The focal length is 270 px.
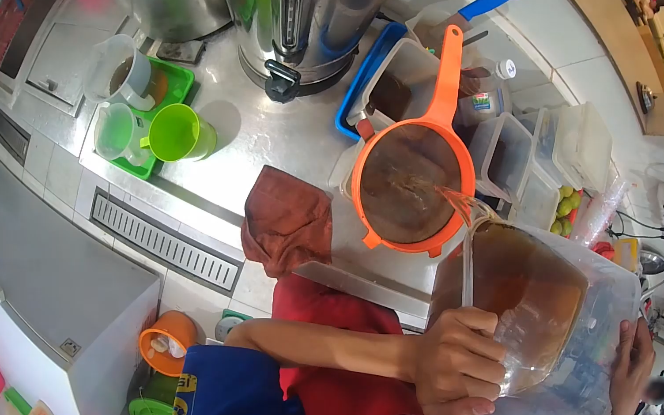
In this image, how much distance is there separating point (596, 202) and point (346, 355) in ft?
2.693

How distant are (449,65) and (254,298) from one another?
1.501 m

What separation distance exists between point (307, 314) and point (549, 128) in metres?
0.649

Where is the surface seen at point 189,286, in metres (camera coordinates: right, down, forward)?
(-0.844, 0.453, 1.388)

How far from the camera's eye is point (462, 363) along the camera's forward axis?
0.161 m

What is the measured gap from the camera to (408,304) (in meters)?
0.564

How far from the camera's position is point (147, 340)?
1195mm

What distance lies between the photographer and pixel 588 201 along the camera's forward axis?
1.783 ft

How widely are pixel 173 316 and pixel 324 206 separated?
1454 mm

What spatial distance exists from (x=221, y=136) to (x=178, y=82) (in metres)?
0.163

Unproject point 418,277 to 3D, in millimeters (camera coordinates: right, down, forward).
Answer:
(193, 157, 573)

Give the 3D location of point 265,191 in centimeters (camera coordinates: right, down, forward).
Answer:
(-12.7, -3.1, 50.6)

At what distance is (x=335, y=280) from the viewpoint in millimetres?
542

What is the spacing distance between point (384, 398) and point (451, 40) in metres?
0.458

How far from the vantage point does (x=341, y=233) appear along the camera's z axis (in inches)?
21.32

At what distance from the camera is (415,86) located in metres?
0.459

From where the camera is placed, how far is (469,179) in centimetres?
35.2

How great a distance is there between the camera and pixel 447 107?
0.315 meters
